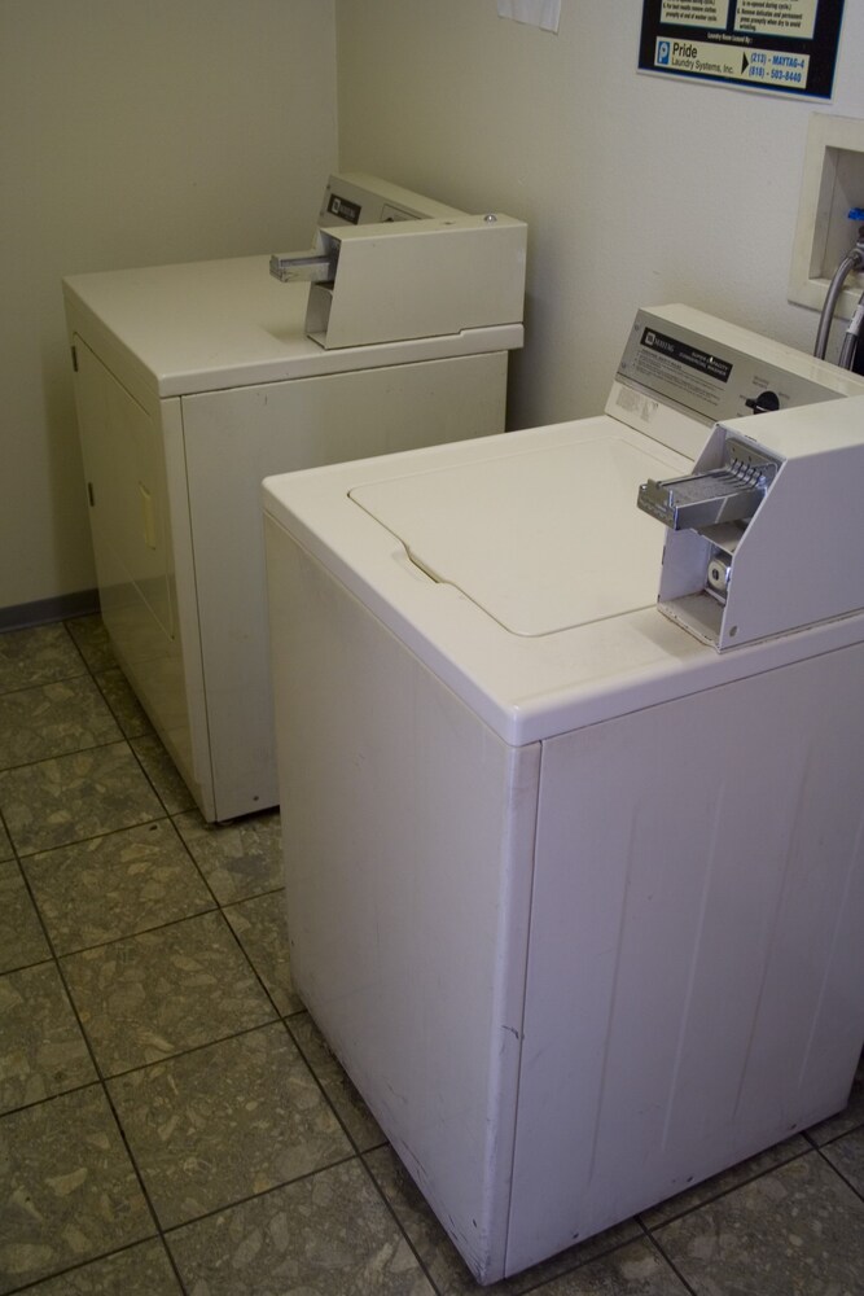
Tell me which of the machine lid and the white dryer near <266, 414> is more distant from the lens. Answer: The white dryer.
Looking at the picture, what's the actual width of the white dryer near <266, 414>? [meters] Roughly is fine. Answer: 0.8 meters.
